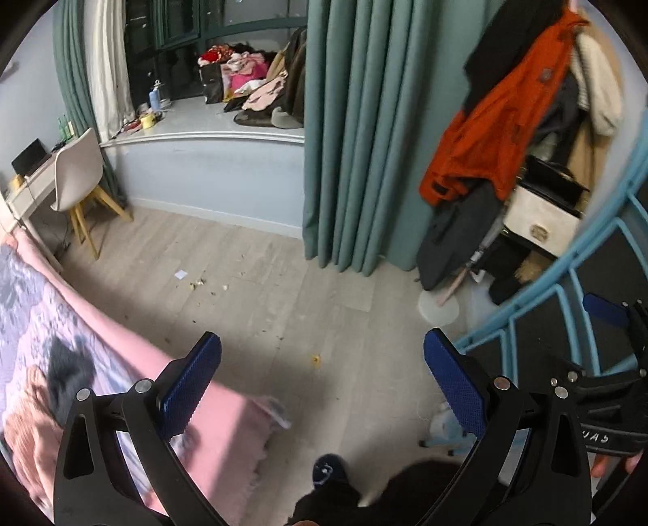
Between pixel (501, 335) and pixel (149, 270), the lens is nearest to pixel (501, 335).
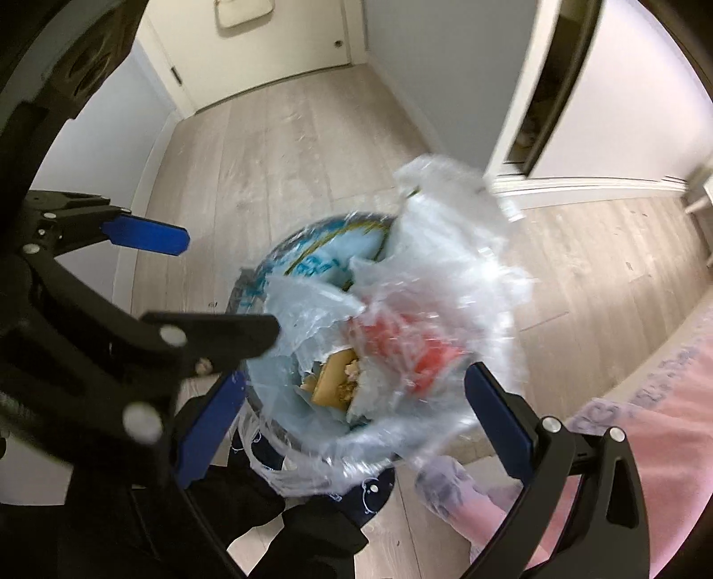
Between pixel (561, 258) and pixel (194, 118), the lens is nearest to pixel (561, 258).
